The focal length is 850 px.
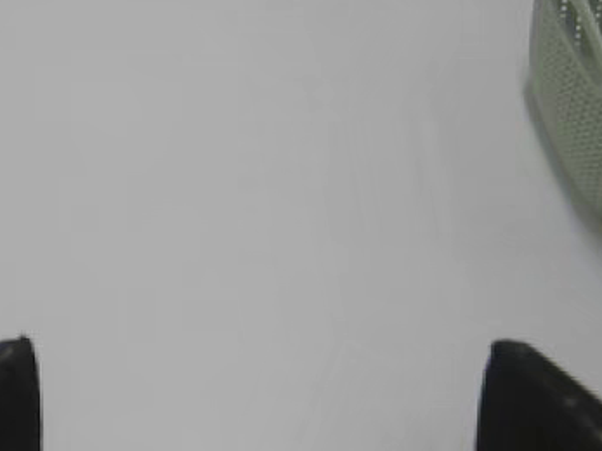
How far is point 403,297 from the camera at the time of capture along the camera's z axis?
0.393 metres

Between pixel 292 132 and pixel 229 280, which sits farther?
pixel 292 132

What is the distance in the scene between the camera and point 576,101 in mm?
401

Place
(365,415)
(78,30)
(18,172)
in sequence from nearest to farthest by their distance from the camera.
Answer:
(365,415), (18,172), (78,30)

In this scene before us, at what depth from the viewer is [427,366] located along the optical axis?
1.232ft

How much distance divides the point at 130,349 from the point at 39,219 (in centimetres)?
8.6

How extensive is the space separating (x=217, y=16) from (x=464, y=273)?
218mm

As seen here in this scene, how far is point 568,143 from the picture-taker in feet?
1.385

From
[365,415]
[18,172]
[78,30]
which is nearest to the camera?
[365,415]

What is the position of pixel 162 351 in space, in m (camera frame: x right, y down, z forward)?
(-0.060, 0.054, 0.370)

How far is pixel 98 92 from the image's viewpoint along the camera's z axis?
1.510 ft

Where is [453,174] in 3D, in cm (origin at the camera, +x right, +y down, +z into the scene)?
(7.6, -2.6, 43.3)

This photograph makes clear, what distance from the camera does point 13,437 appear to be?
106mm

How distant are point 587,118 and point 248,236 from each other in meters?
0.161

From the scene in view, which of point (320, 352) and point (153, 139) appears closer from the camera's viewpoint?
point (320, 352)

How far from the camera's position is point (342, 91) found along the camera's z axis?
46.5 cm

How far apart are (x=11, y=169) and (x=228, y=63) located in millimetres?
134

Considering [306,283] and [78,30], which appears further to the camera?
[78,30]

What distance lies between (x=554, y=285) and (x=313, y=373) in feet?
0.394

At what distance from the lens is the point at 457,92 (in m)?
0.469

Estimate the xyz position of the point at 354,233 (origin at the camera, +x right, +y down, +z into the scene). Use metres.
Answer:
(0.025, 0.004, 0.406)

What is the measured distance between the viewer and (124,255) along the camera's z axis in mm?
397

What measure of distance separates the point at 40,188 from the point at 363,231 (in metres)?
0.161
